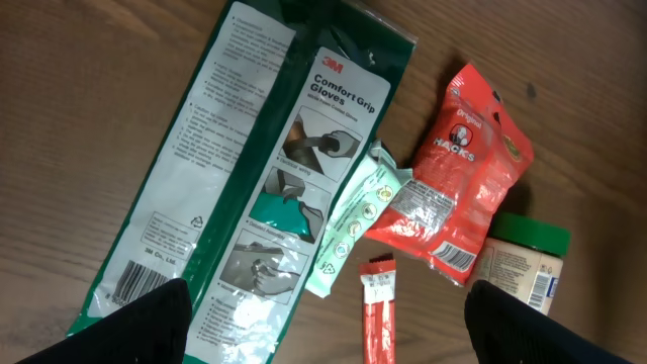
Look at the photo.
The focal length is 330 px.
Prompt: If we want the gripper closer to the red packet at 376,272, do we nudge it right or left?
Response: Right.

Prompt: Image-frame direction for moving the green-and-white packet at 378,180 into line with the gripper: left or right?
Response: Left.

Prompt: Which direction in the image, down or up, should the green-and-white packet at 378,180 be moved toward the red packet at 376,272?
Response: Down.

